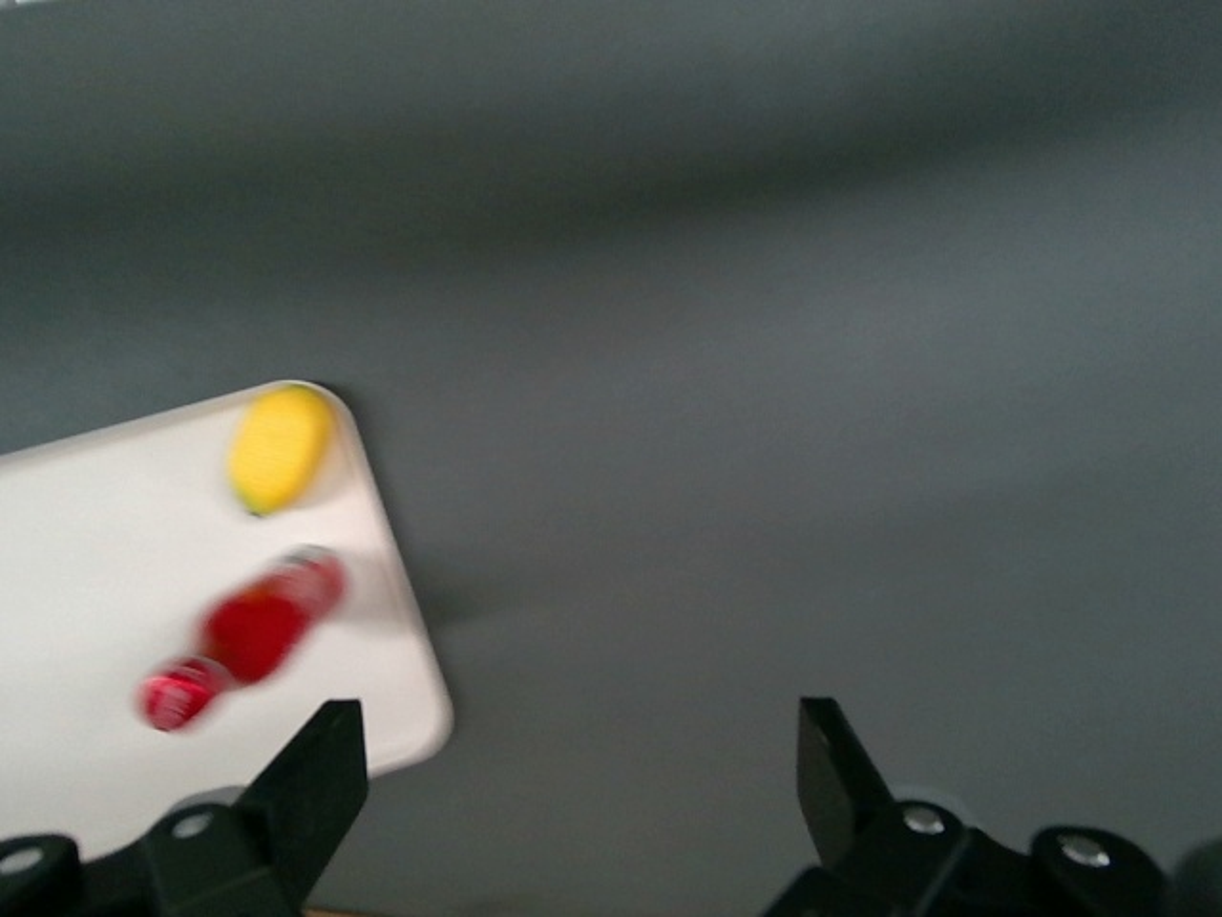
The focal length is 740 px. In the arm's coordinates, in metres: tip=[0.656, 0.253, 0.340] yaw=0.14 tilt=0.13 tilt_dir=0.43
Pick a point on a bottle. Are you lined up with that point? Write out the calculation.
Bottle: at (252, 629)
Spot straight below the gripper: (544, 494)
Gap right in the picture ≈ -0.148 m
Gap up in the picture ≈ -0.047 m
Picture right, in the arm's axes = (cos(yaw), sin(yaw)) = (cos(0.14), sin(0.14)) = (0.990, 0.140)
Picture up, in the arm's axes = (-sin(yaw), cos(yaw)) = (-0.140, 0.990)
Move = gap right × picture right + gap up × picture up = -0.148 × (0.990, 0.140) + (-0.047) × (-0.140, 0.990) = (-0.140, -0.067) m
Target = tip + move = (0.656, 0.253) + (-0.140, -0.067) = (0.516, 0.186) m
Distance to move = √((-0.140)² + (-0.067)²) = 0.155 m
Lined up (within 0.02 m)? 0.155 ≥ 0.02, so no
